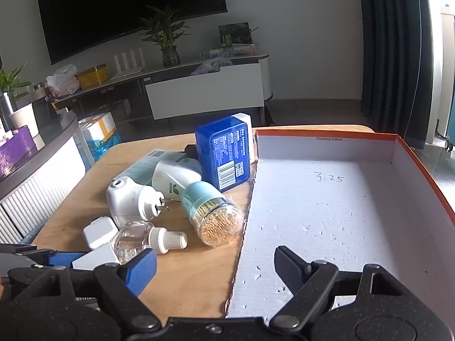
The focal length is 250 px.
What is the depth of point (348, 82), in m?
1.343
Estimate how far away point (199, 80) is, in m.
1.102
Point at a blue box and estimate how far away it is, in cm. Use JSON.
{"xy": [222, 141], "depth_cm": 27.1}
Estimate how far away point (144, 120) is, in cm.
165.5
